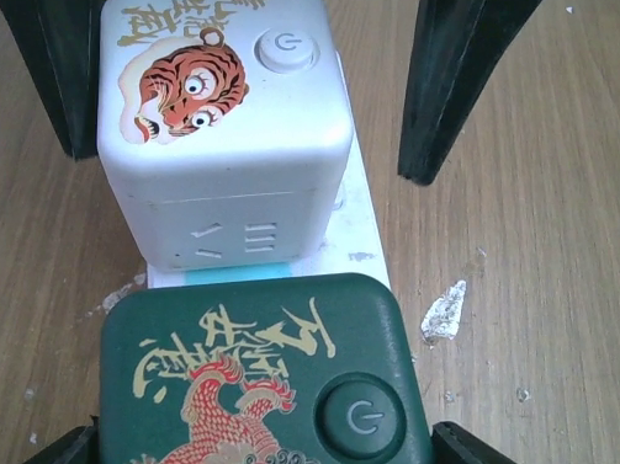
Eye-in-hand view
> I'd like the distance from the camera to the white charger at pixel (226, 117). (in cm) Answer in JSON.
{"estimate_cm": 10.3}
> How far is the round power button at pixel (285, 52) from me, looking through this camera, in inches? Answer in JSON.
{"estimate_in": 4.3}
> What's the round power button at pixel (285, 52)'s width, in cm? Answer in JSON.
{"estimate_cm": 1.3}
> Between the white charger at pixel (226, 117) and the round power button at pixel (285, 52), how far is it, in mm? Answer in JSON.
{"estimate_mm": 22}
